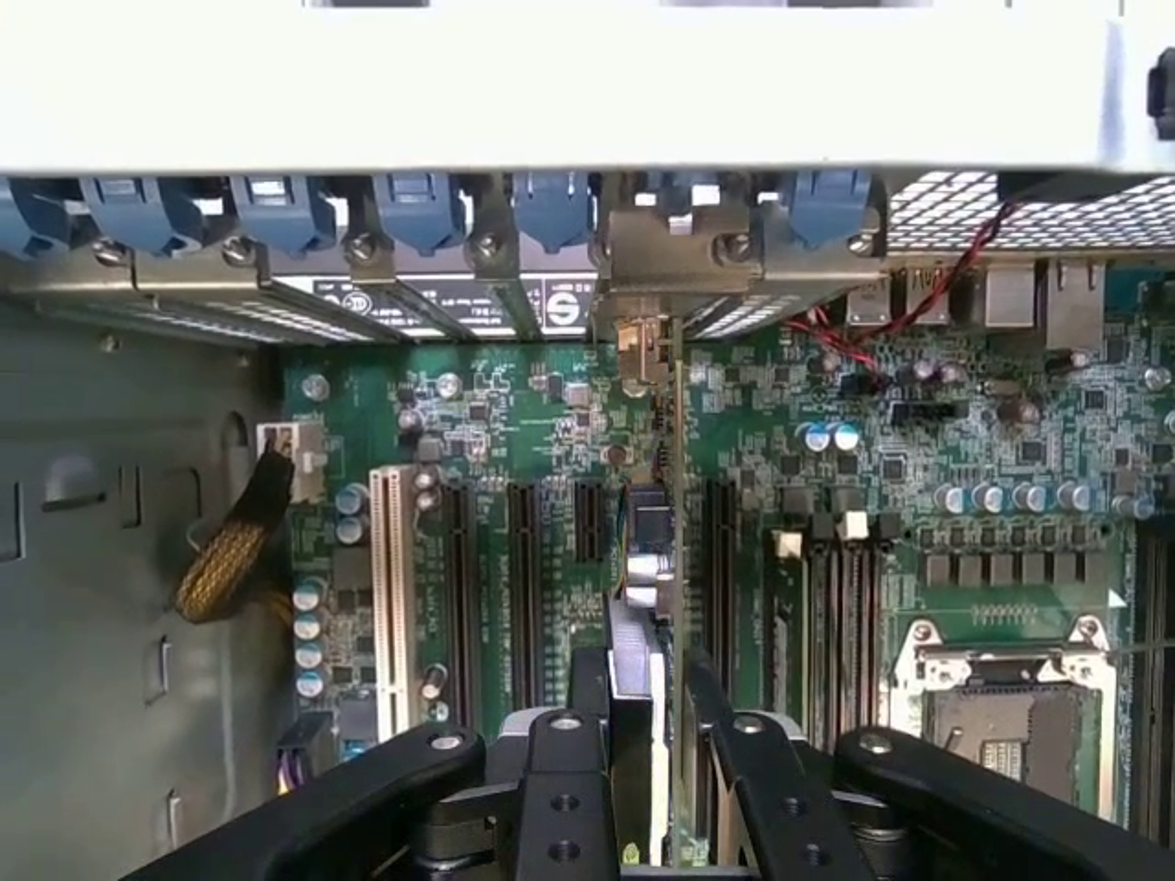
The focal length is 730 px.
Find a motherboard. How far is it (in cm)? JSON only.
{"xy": [911, 527], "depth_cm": 23.3}
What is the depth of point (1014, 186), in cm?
9.9
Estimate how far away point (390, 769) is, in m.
0.093
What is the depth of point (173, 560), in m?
0.178
